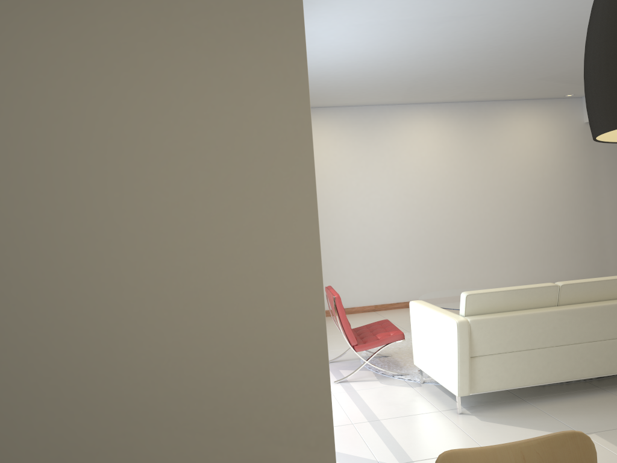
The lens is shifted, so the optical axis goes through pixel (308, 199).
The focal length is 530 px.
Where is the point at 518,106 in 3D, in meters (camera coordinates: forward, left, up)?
(8.75, -3.45, 1.53)

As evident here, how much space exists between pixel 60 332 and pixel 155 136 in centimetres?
82

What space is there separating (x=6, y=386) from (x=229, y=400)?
82 centimetres

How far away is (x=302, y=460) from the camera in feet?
7.04

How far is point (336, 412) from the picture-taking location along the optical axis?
4.26m

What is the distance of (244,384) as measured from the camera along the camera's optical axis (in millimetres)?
2117

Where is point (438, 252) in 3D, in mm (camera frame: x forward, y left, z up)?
(8438, -2064, -837)

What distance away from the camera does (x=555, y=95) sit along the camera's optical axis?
864 centimetres

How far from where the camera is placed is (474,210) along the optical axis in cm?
856

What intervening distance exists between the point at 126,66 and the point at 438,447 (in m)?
3.03

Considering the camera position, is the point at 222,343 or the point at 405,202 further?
the point at 405,202

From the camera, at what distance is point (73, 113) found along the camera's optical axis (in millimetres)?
2040

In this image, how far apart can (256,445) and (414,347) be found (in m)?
2.95

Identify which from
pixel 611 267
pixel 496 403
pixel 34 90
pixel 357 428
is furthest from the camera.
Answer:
pixel 611 267

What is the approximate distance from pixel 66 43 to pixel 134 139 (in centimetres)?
44

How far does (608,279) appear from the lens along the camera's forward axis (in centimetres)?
418

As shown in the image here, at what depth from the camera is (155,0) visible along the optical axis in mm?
2106

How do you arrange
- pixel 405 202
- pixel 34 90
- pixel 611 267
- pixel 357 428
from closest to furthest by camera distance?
1. pixel 34 90
2. pixel 357 428
3. pixel 405 202
4. pixel 611 267

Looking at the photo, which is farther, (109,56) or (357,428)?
(357,428)

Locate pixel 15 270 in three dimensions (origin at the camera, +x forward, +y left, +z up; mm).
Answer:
(1987, 1090, -262)

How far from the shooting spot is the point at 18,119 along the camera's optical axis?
201cm

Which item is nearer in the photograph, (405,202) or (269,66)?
(269,66)

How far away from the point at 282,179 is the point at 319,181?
19.6 ft
